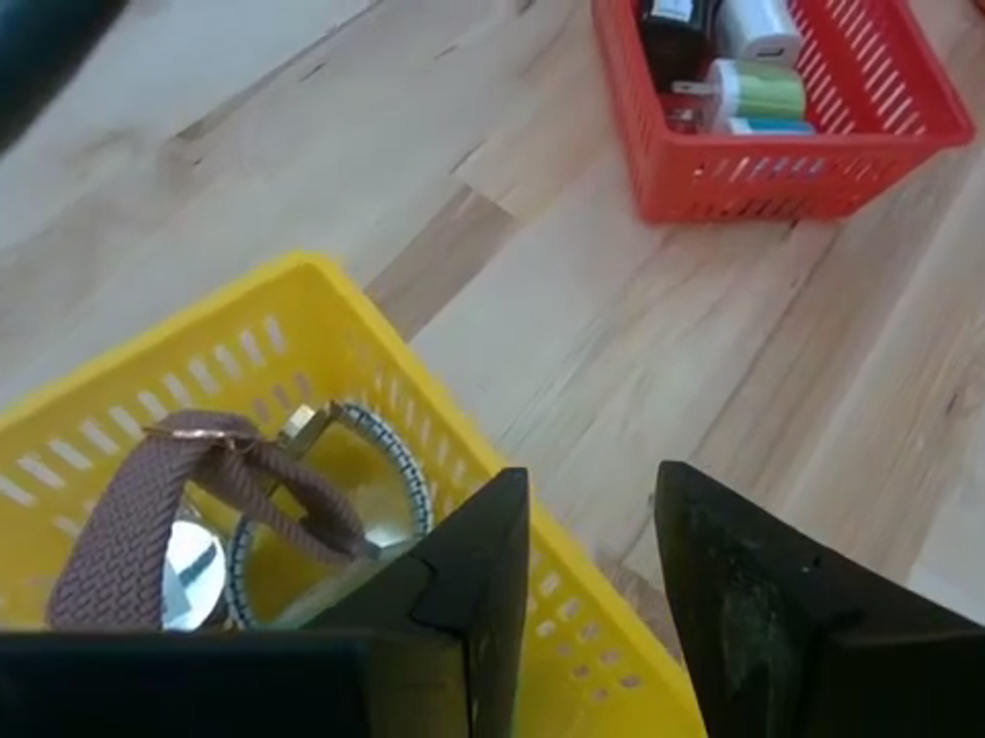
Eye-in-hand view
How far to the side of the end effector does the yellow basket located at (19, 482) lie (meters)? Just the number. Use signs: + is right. -0.134
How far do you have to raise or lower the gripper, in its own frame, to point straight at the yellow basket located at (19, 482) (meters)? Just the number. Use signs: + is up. -0.022
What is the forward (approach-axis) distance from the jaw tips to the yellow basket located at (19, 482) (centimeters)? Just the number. 4.1
